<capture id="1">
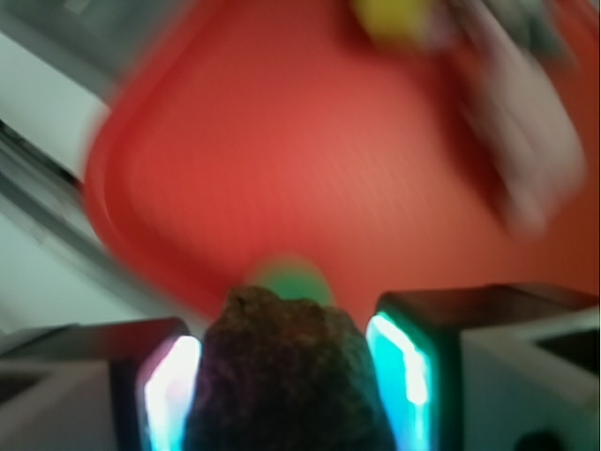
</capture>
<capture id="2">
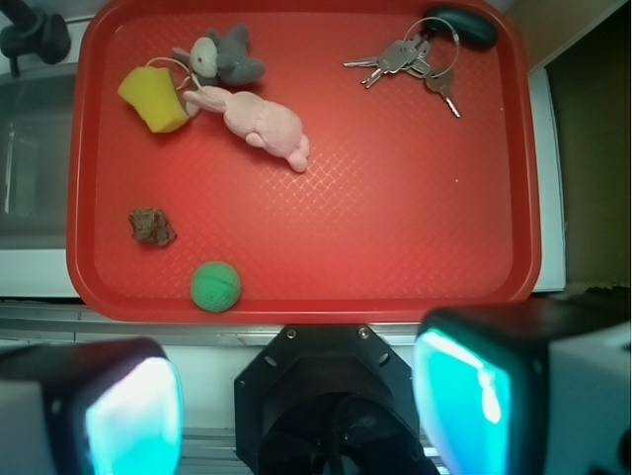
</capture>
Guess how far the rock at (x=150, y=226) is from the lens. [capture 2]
The camera depth at the rock at (x=150, y=226) is 0.245 m.
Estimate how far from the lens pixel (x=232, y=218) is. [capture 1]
Along the camera's viewing axis, pixel (x=232, y=218) is 0.154 m out.
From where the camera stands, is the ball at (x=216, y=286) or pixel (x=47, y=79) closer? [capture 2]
The ball at (x=216, y=286) and pixel (x=47, y=79) differ in depth, and the closer of them is the ball at (x=216, y=286).
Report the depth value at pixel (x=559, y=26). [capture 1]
Pixel (x=559, y=26) has a depth from the camera of 0.148 m.
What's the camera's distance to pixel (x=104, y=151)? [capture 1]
The distance from the camera to pixel (x=104, y=151) is 0.141 m.
